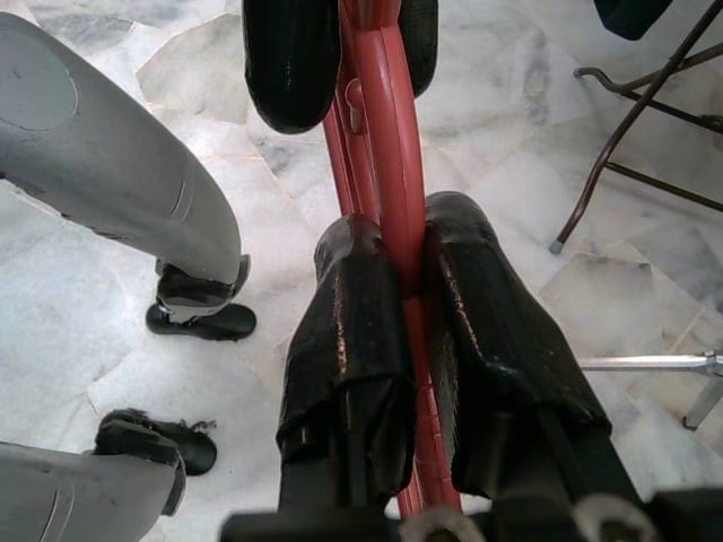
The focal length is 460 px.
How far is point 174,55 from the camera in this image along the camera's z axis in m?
0.980

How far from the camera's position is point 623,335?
0.955m

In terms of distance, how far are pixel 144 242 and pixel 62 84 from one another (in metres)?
0.119

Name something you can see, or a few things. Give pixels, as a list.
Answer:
- red hanger (384, 136)

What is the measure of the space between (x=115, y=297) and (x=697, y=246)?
4.205 feet

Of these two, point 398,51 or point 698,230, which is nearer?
point 398,51

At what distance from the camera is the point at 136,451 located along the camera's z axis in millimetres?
403

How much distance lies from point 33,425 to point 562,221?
3.574ft

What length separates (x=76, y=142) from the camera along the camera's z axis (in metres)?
0.234

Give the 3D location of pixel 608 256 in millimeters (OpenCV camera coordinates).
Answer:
(561, -12, 1027)

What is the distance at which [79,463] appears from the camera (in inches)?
12.48

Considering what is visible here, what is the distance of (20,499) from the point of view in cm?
25.8

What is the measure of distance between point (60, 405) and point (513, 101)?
1.189m

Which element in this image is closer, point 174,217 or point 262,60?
point 262,60

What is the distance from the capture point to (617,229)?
1.061 metres

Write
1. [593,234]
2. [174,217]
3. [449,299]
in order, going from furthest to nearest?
1. [593,234]
2. [174,217]
3. [449,299]

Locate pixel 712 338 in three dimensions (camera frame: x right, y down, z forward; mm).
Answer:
(775, 170, 991)

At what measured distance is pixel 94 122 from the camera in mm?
240
